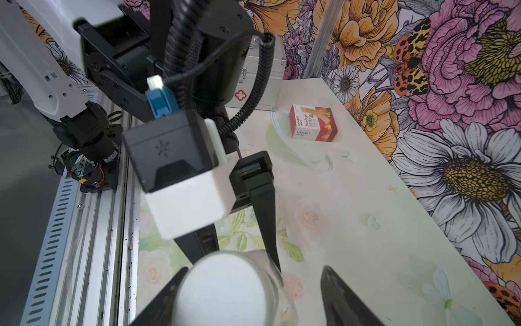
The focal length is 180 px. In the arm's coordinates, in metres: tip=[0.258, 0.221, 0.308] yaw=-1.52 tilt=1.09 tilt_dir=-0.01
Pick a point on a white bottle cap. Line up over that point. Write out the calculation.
White bottle cap: at (222, 291)
Where the gripper would land: (256, 274)
Error right in the image ~ -0.016 m
Error up in the image ~ -0.008 m
Image right, in the arm's axes = (cos(yaw), sin(yaw)) = (cos(-1.52), sin(-1.52)) = (0.051, -0.999)
Image up, in the arm's axes = (-sin(yaw), cos(yaw)) = (0.999, 0.051)
Move = error right * image right + error up * image up = -0.016 * (0.051, -0.999) + (-0.008) * (0.999, 0.051) = (-0.009, 0.016) m
Goal = tip + move = (0.258, 0.221) + (-0.009, 0.016) = (0.249, 0.237) m
Length of the move = sqrt((-0.009)**2 + 0.016**2) = 0.018 m
Lined up before moving (within 0.02 m)? 0.018 < 0.02, so yes
